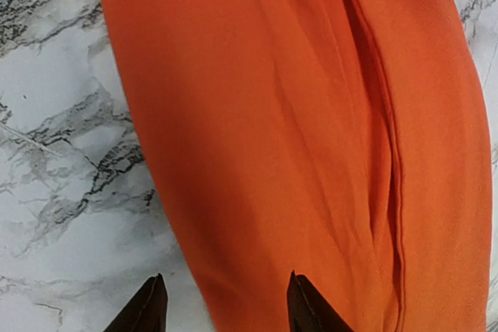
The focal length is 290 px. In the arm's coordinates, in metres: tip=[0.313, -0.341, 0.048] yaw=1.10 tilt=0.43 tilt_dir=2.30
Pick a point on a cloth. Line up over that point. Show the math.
Cloth: at (297, 70)
Going straight down, the gripper lands at: (216, 256)
Gap right in the picture ≈ 0.037 m
Gap up in the picture ≈ 0.082 m
Picture right, in the arm's axes = (cos(yaw), sin(yaw)) = (cos(1.10), sin(1.10)) = (0.454, 0.891)
Picture up, in the arm's axes = (-sin(yaw), cos(yaw)) = (-0.891, 0.454)
Move = gap right · picture right + gap up · picture up = 0.037 · (0.454, 0.891) + 0.082 · (-0.891, 0.454) = (-0.056, 0.070) m
New position = tip + move = (0.313, -0.341) + (-0.056, 0.070) = (0.257, -0.271) m
Distance to move = √((-0.056)² + 0.070²) = 0.090 m
Already lined up (within 0.02 m)? 0.090 ≥ 0.02, so no
